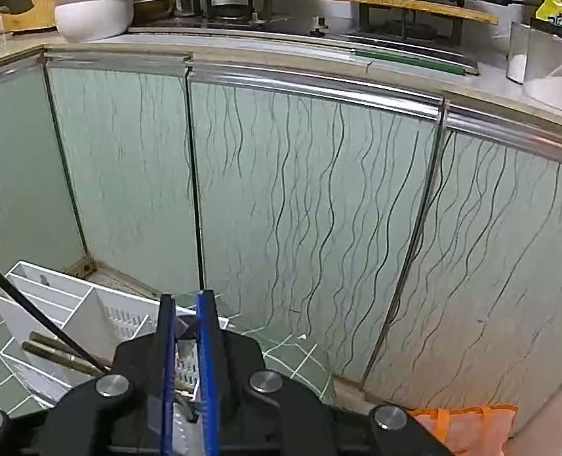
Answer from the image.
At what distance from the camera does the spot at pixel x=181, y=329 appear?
11.5 centimetres
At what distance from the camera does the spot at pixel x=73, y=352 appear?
26.5 centimetres
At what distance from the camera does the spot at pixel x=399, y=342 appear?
75.5 centimetres
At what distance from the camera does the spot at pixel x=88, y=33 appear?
72.5 centimetres
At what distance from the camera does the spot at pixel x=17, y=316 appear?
32.7 centimetres
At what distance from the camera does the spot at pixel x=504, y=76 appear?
59.0 centimetres
